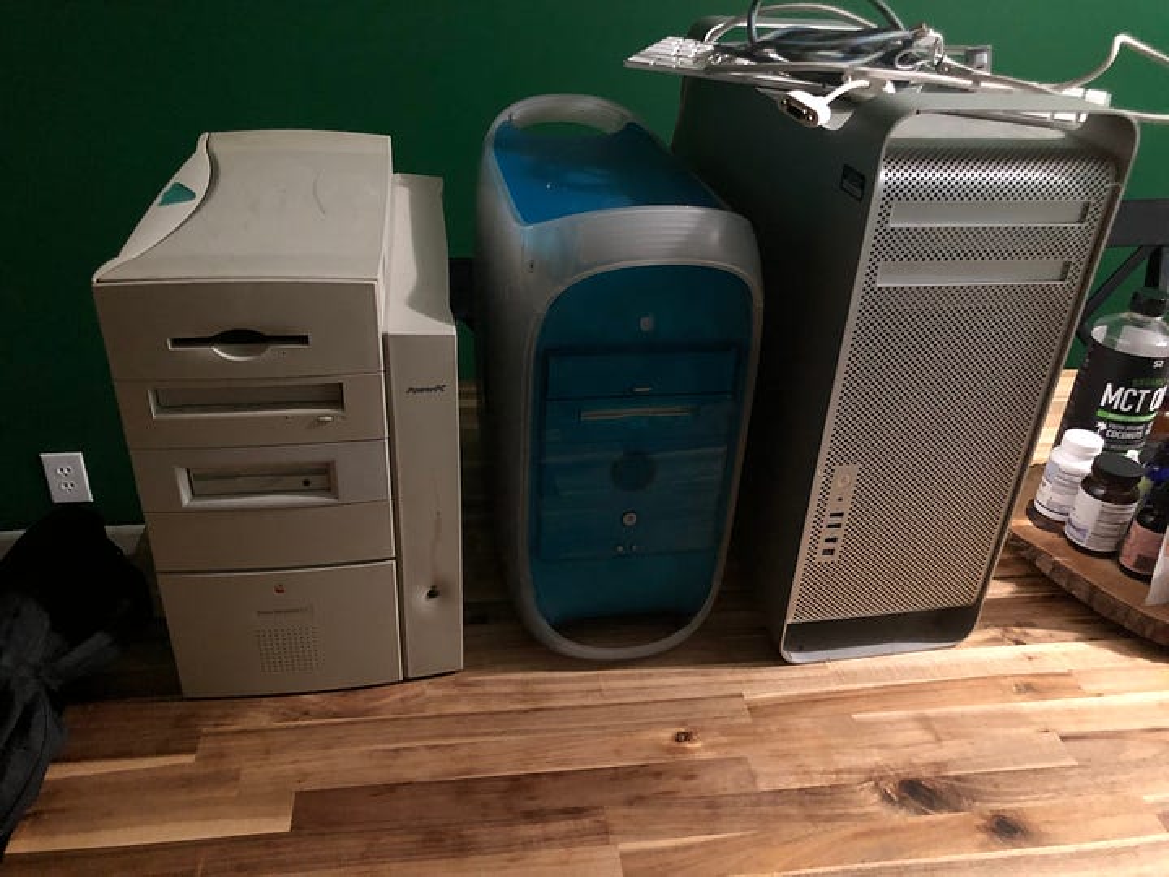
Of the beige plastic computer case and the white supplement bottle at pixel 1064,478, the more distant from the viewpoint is the white supplement bottle.
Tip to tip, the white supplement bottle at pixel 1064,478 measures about 0.4 ft.
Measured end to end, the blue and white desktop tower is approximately 1.6 ft.
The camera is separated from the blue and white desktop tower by 4.0 ft.
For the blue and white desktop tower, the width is 0.8 ft.
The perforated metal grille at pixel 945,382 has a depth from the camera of 4.0 ft.
